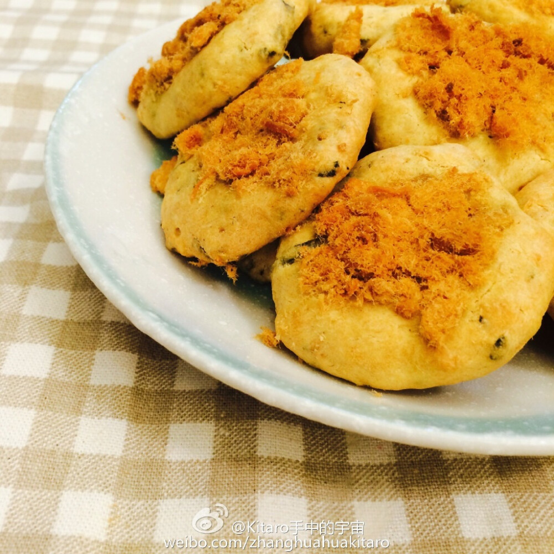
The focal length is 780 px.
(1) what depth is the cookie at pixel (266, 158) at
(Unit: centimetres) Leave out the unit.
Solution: 16.8
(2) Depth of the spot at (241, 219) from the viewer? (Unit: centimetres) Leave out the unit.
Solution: 16.9
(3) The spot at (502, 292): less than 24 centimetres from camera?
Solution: Yep.
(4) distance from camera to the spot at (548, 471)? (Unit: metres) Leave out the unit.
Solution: 0.164
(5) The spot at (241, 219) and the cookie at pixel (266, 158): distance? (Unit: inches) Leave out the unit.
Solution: 0.6
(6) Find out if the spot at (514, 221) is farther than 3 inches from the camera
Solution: Yep.
